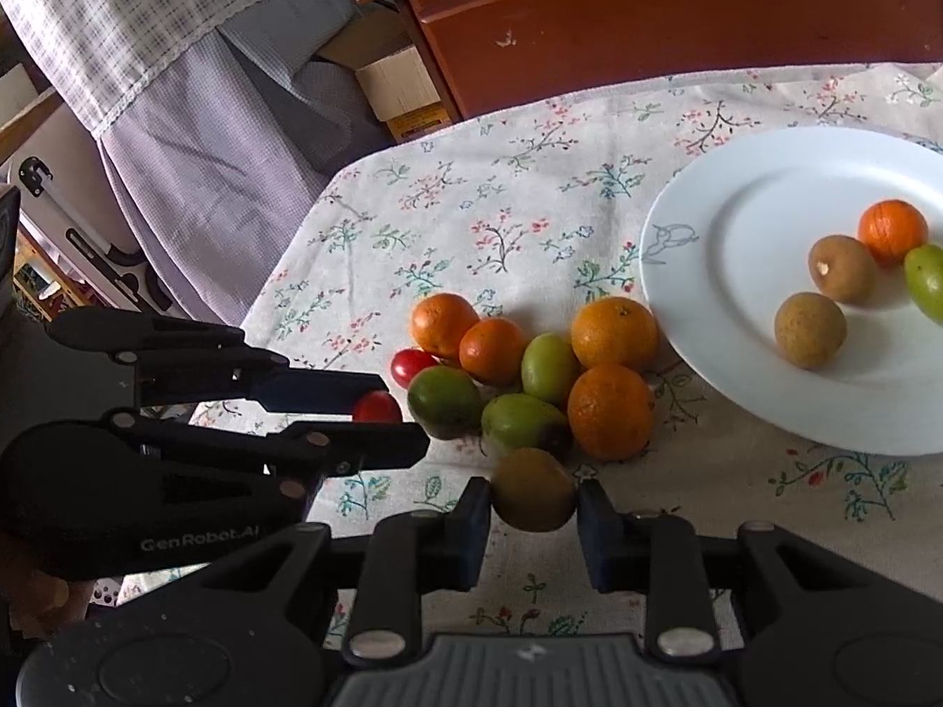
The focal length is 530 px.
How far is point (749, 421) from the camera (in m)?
0.18
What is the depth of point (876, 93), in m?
0.27
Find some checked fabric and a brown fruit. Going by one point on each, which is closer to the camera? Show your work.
Checked fabric: pixel (150, 35), depth ≈ 35.9 cm
Brown fruit: pixel (534, 489), depth ≈ 14.0 cm
Comparison: 14.0 < 35.9
Closer: brown fruit
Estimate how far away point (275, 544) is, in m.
0.08
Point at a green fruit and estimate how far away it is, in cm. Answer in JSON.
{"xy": [938, 284], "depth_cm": 15.5}
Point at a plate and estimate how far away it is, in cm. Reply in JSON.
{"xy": [735, 288], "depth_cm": 21.3}
